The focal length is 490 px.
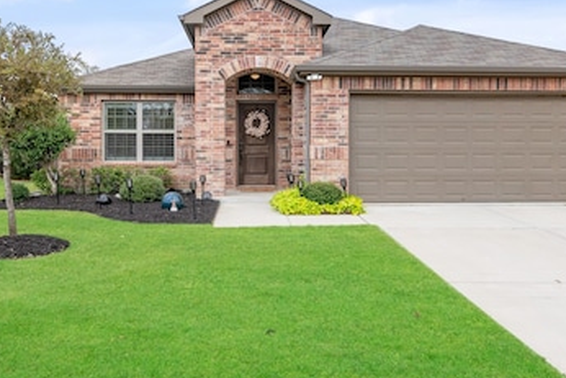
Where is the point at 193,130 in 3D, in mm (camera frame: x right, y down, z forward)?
(-2438, -1626, 13307)

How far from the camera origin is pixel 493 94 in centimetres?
1132

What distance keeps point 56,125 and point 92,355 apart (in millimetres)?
10001

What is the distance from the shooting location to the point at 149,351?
11.9ft

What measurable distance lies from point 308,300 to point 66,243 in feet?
13.4

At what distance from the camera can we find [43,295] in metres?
4.85

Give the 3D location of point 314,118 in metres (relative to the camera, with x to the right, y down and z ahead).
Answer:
(0.70, -1.59, 11.00)

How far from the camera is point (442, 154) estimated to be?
449 inches

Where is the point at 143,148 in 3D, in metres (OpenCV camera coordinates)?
(-3.85, -1.14, 13.39)

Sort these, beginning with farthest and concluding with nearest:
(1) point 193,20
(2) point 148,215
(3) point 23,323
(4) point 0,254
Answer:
(1) point 193,20, (2) point 148,215, (4) point 0,254, (3) point 23,323

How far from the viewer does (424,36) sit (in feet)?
41.9

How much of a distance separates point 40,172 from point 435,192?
10.0m

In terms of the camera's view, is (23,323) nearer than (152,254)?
Yes

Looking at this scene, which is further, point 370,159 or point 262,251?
point 370,159

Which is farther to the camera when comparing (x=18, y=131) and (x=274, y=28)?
(x=274, y=28)

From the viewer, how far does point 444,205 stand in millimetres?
11214

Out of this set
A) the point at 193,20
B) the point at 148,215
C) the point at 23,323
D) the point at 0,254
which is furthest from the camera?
the point at 193,20

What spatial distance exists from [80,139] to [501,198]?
1064cm

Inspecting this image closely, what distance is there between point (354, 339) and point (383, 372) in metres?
0.54

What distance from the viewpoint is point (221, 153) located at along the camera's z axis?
12.6 meters

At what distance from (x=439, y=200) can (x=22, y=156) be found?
10186 mm

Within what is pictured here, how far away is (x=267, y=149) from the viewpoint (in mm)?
13900

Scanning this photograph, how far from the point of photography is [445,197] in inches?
450
